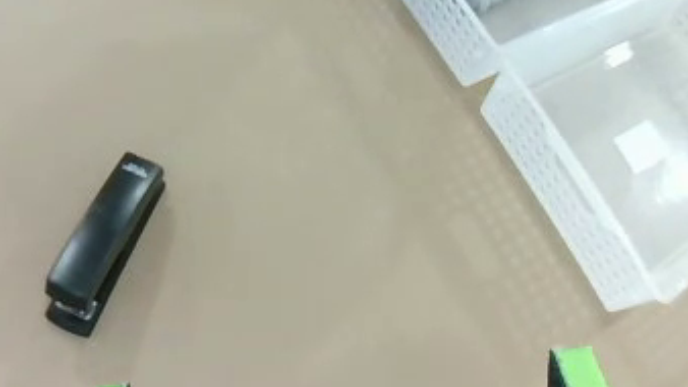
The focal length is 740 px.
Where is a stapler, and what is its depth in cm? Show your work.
Pixel: (106, 243)
Edge pixels: (57, 326), (143, 159)
Apparent size = sqrt((143 - 57)**2 + (326 - 159)**2) = 188 px
Actual size ~ 12.0 cm
Depth = focal length * actual size / apparent size = 740 * 12.0 / 188 = 47.2 cm
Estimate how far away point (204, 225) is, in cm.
50.5
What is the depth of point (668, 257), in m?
0.549
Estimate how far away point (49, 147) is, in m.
0.510
